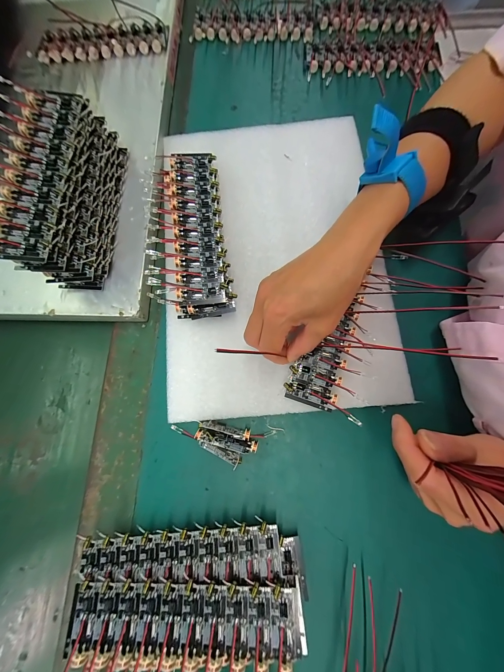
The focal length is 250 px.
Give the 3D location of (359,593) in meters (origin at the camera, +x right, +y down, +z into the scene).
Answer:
(0.083, 0.201, 0.198)

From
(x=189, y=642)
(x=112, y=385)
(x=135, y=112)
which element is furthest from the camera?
(x=135, y=112)

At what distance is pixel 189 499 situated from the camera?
220mm

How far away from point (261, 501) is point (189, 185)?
0.994 ft

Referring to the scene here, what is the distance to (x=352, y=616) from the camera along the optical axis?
197 mm

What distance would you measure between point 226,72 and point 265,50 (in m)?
0.07

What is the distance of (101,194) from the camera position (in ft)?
0.80

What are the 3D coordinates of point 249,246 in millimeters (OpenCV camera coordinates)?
(-3, -92, 262)

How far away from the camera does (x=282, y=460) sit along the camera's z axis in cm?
22.7

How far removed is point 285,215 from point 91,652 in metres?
0.39

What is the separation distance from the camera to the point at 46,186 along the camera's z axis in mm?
212

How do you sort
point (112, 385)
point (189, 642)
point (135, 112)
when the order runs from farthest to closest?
point (135, 112) → point (112, 385) → point (189, 642)

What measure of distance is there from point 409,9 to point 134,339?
54.1 centimetres

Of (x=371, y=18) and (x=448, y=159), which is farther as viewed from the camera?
(x=371, y=18)

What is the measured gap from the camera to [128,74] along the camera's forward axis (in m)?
0.32

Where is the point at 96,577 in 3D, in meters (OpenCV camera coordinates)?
(-0.119, 0.184, 0.194)

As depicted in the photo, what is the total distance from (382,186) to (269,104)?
0.23 metres

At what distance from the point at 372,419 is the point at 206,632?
198 millimetres

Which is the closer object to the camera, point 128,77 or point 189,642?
point 189,642

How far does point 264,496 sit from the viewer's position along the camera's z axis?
0.716ft

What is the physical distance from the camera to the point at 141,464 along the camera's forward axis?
0.761 ft

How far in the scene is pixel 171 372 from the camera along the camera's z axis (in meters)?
0.24

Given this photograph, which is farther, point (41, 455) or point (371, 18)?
point (371, 18)
